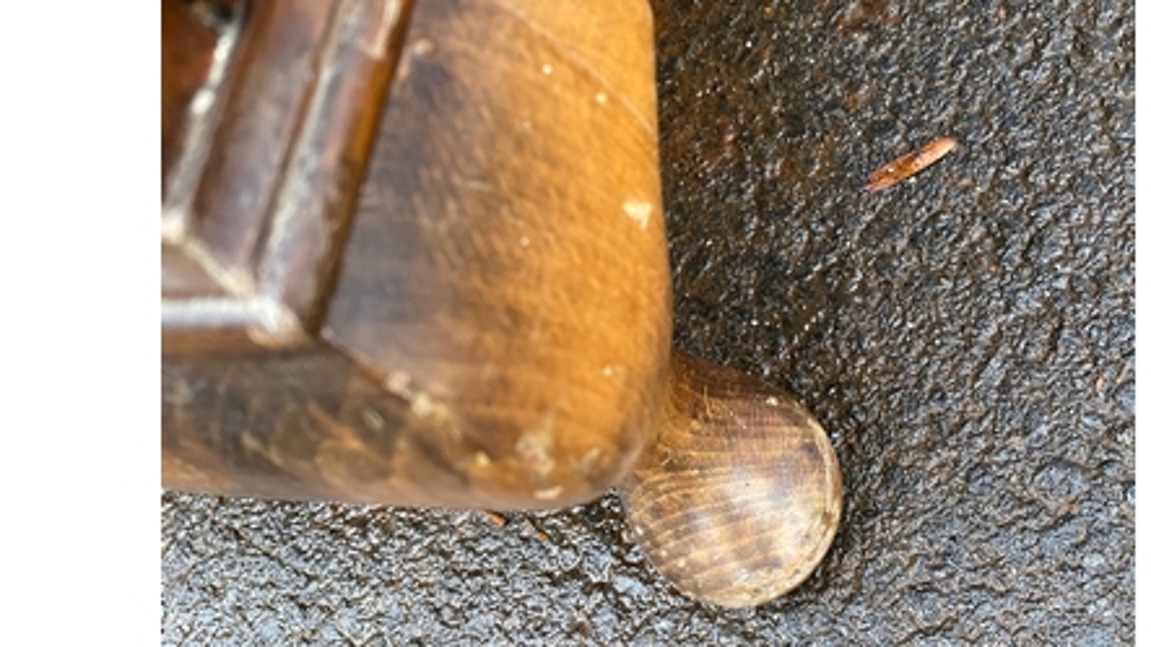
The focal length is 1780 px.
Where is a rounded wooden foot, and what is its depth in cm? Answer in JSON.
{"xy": [733, 489], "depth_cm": 41.9}
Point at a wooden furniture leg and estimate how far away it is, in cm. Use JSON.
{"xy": [515, 255], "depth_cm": 30.3}
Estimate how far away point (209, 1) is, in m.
0.29
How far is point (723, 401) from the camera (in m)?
0.42
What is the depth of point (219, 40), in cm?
29.0
